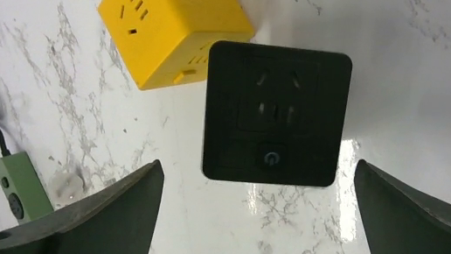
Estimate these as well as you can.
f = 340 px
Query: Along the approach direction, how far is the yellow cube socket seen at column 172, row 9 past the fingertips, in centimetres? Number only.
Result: 7.5
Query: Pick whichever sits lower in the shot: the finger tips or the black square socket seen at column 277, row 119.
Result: the finger tips
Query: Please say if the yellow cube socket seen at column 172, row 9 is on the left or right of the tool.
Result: left
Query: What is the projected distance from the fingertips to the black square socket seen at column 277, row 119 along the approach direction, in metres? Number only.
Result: 0.013
